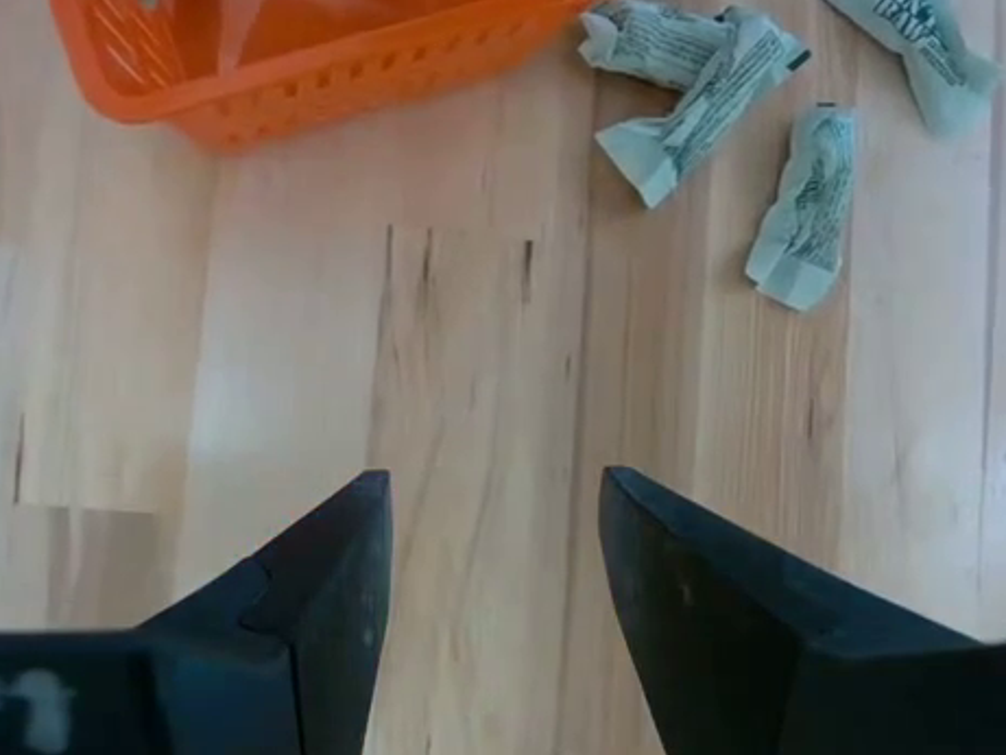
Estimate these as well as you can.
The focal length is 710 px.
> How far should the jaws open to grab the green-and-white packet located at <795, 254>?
From the image, the width of the green-and-white packet located at <795, 254> is estimated at 18mm.
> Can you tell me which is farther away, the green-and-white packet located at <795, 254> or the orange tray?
Looking at the green-and-white packet located at <795, 254> and the orange tray, the one further back is the green-and-white packet.
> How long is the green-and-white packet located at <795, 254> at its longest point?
The real-world length of the green-and-white packet located at <795, 254> comes to approximately 55mm.
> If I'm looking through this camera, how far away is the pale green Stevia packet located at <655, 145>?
The distance from the camera to the pale green Stevia packet located at <655, 145> comes out to 181mm.
